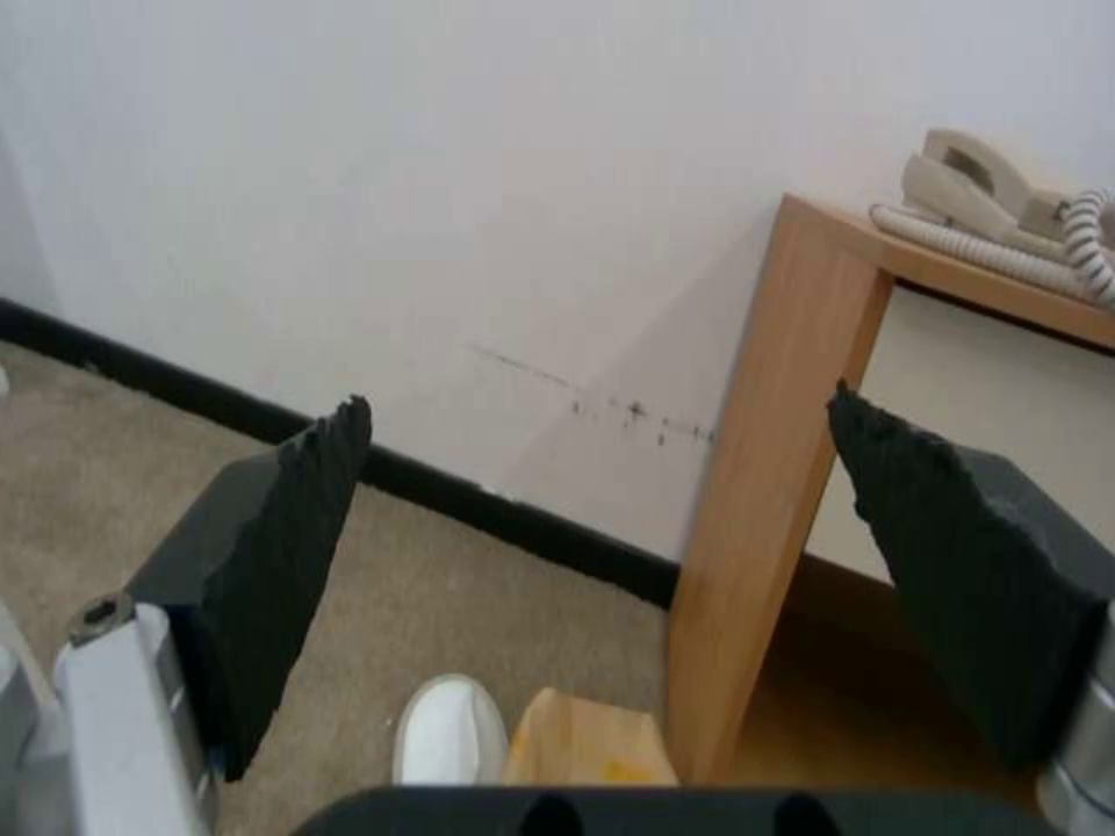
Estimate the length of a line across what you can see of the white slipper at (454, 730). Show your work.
Physical span ≈ 10.5 cm
Endpoints: (397, 729), (505, 731)
Span in pixels = √((505 - 397)² + (731 - 729)²) = 108 px
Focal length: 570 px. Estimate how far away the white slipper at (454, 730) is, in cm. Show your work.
Depth = focal length · physical span / span in pixels = 570 · 10.5 / 108 = 55.4 cm
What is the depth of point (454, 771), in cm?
51.6
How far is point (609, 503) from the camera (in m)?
0.797
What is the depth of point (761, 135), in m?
0.624
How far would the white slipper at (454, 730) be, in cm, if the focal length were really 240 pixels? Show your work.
Depth = focal length · physical span / span in pixels = 240 · 10.5 / 108 = 23.3 cm
